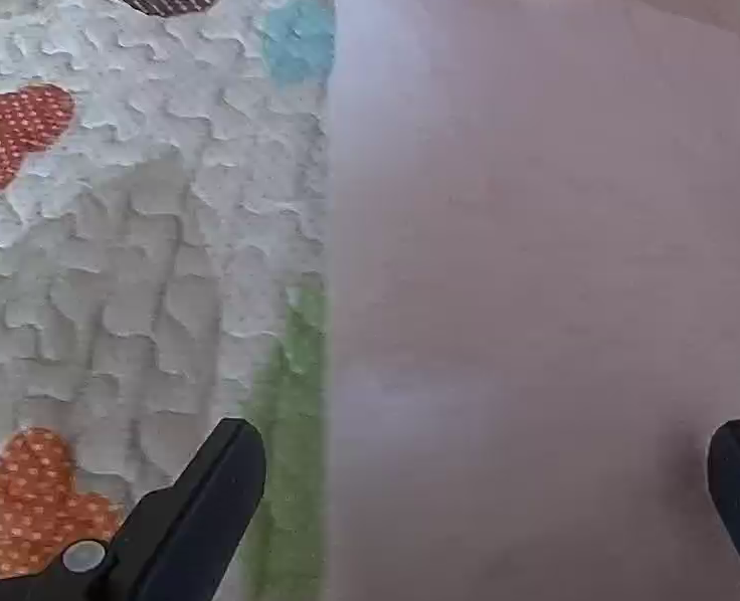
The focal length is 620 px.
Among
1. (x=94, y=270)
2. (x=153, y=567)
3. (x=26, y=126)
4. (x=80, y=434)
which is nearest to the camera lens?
(x=153, y=567)

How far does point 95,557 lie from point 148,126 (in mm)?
195

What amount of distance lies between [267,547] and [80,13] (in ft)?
0.86

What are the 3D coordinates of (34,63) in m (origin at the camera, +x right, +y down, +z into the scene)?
(-0.169, -0.108, 0.253)

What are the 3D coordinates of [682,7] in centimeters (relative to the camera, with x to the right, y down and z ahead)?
(15.8, -15.3, 26.4)

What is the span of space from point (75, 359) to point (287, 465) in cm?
8.1

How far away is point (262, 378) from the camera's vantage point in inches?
7.38

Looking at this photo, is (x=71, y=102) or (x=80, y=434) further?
(x=71, y=102)

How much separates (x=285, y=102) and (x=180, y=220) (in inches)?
2.49

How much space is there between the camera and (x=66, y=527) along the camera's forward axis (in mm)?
165

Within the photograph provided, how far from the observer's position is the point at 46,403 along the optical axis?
0.603 ft

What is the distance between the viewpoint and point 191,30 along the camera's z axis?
0.26 metres

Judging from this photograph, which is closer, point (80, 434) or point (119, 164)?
point (80, 434)

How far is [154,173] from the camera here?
8.75 inches

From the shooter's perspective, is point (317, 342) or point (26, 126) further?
point (26, 126)

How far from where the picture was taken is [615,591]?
0.11 m

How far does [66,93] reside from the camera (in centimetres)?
24.4

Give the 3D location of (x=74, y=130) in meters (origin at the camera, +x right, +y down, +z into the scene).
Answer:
(-0.128, -0.068, 0.235)

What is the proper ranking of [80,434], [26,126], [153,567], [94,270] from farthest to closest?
[26,126] > [94,270] > [80,434] > [153,567]

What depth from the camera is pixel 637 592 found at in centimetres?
10.9

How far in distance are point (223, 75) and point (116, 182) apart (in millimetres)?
64

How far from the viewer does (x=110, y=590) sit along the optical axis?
0.238 ft

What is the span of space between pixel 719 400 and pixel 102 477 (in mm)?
172
